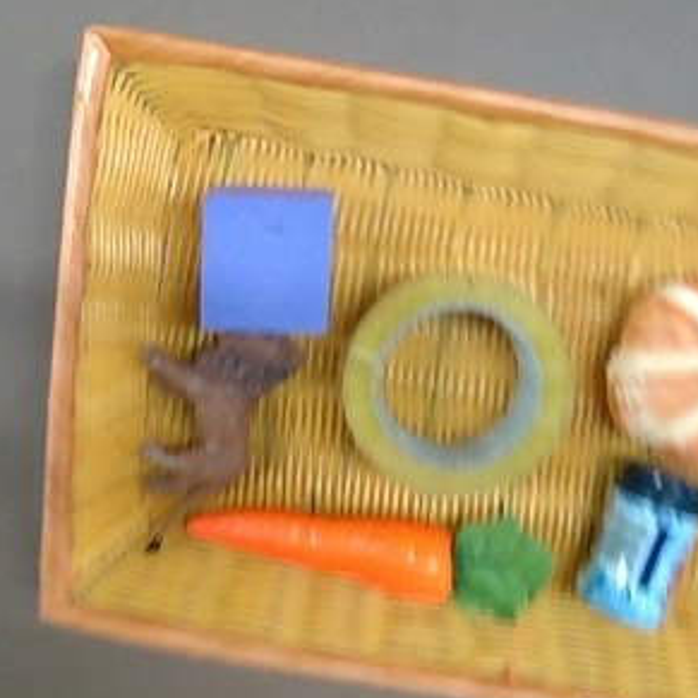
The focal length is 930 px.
Could you tell me whether the tape would fit into a gap 5 cm wide? (yes/no)
no

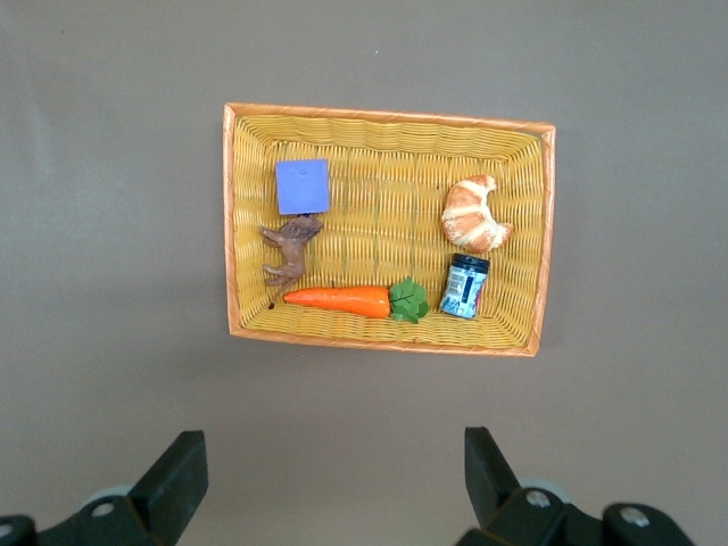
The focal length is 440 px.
Could you tell me whether the yellow basket would fit into a gap 10 cm wide? (yes/no)
no

